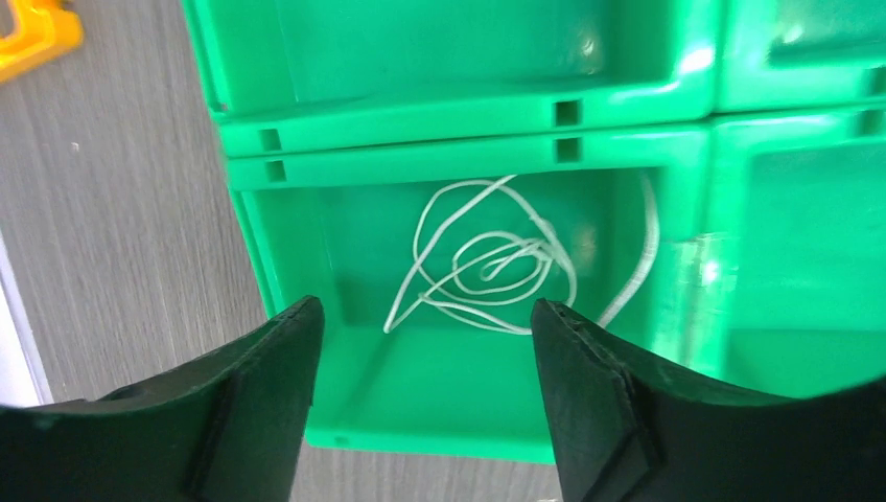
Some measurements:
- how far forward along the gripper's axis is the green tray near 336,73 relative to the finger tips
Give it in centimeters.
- Along the gripper's pointing direction, the green tray near 336,73 lies ahead of the fingertips by 11.0 cm.
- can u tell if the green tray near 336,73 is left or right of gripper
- For alignment with the green tray near 336,73, the direction of travel is left.
